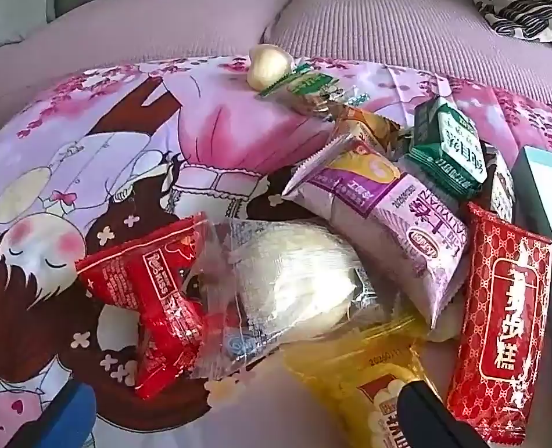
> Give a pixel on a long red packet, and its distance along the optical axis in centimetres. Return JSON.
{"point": [498, 318], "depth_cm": 14.8}
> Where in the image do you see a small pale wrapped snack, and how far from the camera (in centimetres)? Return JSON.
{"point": [269, 65], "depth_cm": 32.3}
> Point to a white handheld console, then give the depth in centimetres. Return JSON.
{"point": null, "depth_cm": null}
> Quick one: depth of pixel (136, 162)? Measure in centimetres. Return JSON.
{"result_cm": 26.9}
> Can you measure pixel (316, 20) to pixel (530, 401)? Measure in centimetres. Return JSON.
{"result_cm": 53.2}
